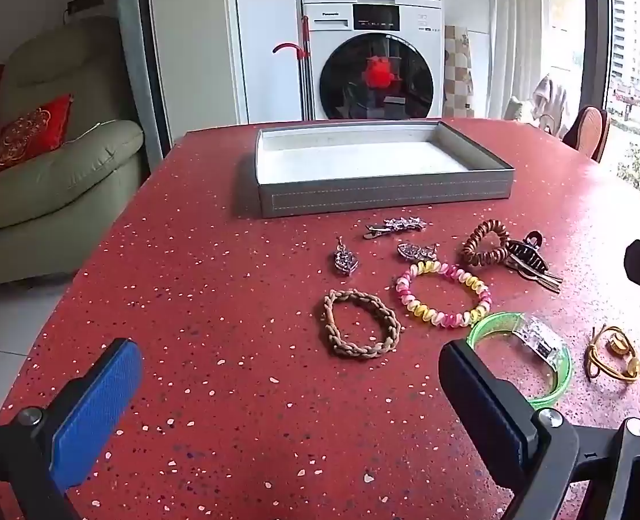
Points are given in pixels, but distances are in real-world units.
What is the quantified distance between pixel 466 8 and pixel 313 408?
71.97 inches

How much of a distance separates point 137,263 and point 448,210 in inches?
12.36

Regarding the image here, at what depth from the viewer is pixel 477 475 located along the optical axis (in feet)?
0.466

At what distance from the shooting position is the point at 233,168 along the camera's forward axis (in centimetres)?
47.1

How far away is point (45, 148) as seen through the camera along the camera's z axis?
99.2cm

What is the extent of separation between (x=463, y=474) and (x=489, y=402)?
0.098 metres

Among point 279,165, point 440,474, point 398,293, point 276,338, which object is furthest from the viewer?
point 279,165

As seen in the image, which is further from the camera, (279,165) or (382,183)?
(279,165)

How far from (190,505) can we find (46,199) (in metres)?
1.075

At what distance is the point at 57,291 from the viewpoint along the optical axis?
1.057m

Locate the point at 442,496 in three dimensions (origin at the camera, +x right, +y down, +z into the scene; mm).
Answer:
(61, 114, 136)

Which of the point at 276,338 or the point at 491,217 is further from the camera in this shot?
the point at 491,217

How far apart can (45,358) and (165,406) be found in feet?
0.376

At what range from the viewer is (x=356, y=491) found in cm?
14.3

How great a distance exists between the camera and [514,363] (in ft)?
0.649

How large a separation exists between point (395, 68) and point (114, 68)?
3.957ft

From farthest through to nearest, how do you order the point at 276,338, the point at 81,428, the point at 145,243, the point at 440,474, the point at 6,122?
the point at 6,122
the point at 145,243
the point at 276,338
the point at 440,474
the point at 81,428

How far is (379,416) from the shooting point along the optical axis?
0.177 metres

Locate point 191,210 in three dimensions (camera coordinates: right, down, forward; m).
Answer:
(-0.144, -0.055, 0.377)

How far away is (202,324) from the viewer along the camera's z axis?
9.28 inches

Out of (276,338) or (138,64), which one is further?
(138,64)

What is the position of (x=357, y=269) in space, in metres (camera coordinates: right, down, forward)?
(0.030, 0.008, 0.282)

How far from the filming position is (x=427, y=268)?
268 mm
